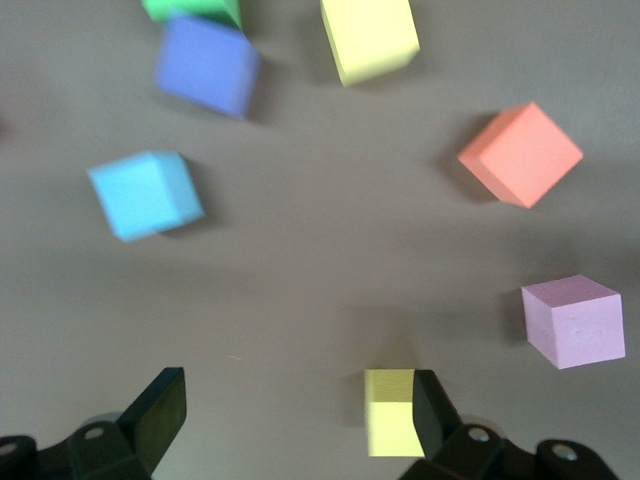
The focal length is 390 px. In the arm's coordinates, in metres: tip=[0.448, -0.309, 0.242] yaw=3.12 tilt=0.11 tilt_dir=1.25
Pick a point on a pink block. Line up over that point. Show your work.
Pink block: pixel (572, 312)
Going straight down, the gripper lands at: (320, 259)
Gap right in the image ~ 0.229 m
Gap up in the image ~ -0.039 m
Image right, in the arm's axes = (cos(yaw), sin(yaw)) = (cos(3.12), sin(3.12)) = (-1.000, 0.022)
Image up, in the arm's axes = (-sin(yaw), cos(yaw)) = (-0.022, -1.000)
Move = gap right * image right + gap up * image up = 0.229 * (-1.000, 0.022) + (-0.039) * (-0.022, -1.000) = (-0.228, 0.044) m
New position = tip + move = (0.448, -0.309) + (-0.228, 0.044) = (0.220, -0.265) m
Length of the move = sqrt((-0.228)**2 + 0.044**2) = 0.232 m
Lined up to begin with (within 0.02 m)? 0.232 >= 0.02, so no
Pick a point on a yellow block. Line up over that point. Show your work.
Yellow block: pixel (372, 35)
Going straight down, the gripper lands at: (320, 259)
Gap right in the image ~ 0.047 m
Gap up in the image ~ 0.194 m
Image right, in the arm's axes = (cos(yaw), sin(yaw)) = (cos(3.12), sin(3.12)) = (-1.000, 0.022)
Image up, in the arm's axes = (-sin(yaw), cos(yaw)) = (-0.022, -1.000)
Move = gap right * image right + gap up * image up = 0.047 * (-1.000, 0.022) + 0.194 * (-0.022, -1.000) = (-0.051, -0.193) m
New position = tip + move = (0.448, -0.309) + (-0.051, -0.193) = (0.397, -0.502) m
Length of the move = sqrt((-0.051)**2 + (-0.193)**2) = 0.200 m
Lined up to begin with (within 0.02 m)? 0.200 >= 0.02, so no
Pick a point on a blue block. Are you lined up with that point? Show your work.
Blue block: pixel (145, 190)
Going straight down, the gripper lands at: (320, 259)
Gap right in the image ~ -0.146 m
Gap up in the image ~ 0.078 m
Image right, in the arm's axes = (cos(yaw), sin(yaw)) = (cos(3.12), sin(3.12)) = (-1.000, 0.022)
Image up, in the arm's axes = (-sin(yaw), cos(yaw)) = (-0.022, -1.000)
Move = gap right * image right + gap up * image up = -0.146 * (-1.000, 0.022) + 0.078 * (-0.022, -1.000) = (0.144, -0.081) m
New position = tip + move = (0.448, -0.309) + (0.144, -0.081) = (0.592, -0.390) m
Length of the move = sqrt(0.144**2 + (-0.081)**2) = 0.165 m
Lined up (within 0.02 m)? 0.165 >= 0.02, so no
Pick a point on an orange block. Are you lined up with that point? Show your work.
Orange block: pixel (521, 155)
Going straight down, the gripper lands at: (320, 259)
Gap right in the image ~ 0.170 m
Gap up in the image ~ 0.100 m
Image right, in the arm's axes = (cos(yaw), sin(yaw)) = (cos(3.12), sin(3.12)) = (-1.000, 0.022)
Image up, in the arm's axes = (-sin(yaw), cos(yaw)) = (-0.022, -1.000)
Move = gap right * image right + gap up * image up = 0.170 * (-1.000, 0.022) + 0.100 * (-0.022, -1.000) = (-0.172, -0.096) m
New position = tip + move = (0.448, -0.309) + (-0.172, -0.096) = (0.276, -0.405) m
Length of the move = sqrt((-0.172)**2 + (-0.096)**2) = 0.197 m
Lined up (within 0.02 m)? 0.197 >= 0.02, so no
